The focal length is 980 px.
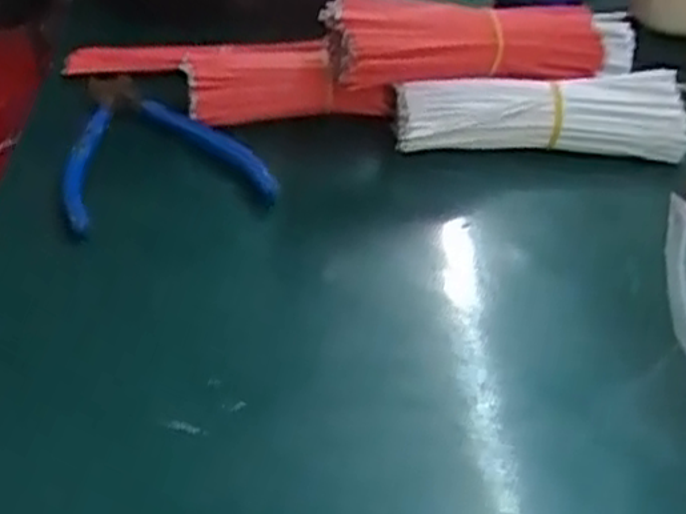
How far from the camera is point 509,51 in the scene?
0.504m

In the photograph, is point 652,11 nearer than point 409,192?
No

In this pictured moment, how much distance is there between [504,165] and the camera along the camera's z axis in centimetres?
49.3

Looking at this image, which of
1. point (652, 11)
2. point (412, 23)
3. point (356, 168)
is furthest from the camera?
point (652, 11)

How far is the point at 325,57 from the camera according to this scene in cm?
52.9

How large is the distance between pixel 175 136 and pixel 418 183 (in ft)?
0.444

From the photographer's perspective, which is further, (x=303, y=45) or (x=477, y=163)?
(x=303, y=45)

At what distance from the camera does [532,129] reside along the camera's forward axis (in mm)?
489

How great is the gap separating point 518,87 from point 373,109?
0.077 meters

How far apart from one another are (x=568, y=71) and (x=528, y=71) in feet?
0.070

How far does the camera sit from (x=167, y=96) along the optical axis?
0.541 m

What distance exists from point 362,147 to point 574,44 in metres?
0.121

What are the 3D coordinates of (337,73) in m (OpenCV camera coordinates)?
(-0.003, -0.097, 0.518)

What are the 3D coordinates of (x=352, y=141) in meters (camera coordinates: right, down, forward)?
(0.005, -0.061, 0.522)

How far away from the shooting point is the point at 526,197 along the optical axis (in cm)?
47.7

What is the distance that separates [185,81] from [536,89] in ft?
0.603

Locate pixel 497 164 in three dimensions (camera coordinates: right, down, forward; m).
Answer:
(0.077, -0.046, 0.494)

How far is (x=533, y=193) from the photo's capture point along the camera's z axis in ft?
1.577

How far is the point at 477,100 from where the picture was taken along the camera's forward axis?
49.0cm

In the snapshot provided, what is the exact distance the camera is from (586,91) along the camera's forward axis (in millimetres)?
498

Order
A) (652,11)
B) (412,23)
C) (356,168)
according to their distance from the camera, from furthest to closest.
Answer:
(652,11) > (356,168) > (412,23)

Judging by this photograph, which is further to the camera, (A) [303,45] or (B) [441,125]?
(A) [303,45]

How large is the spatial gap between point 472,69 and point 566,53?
0.052m
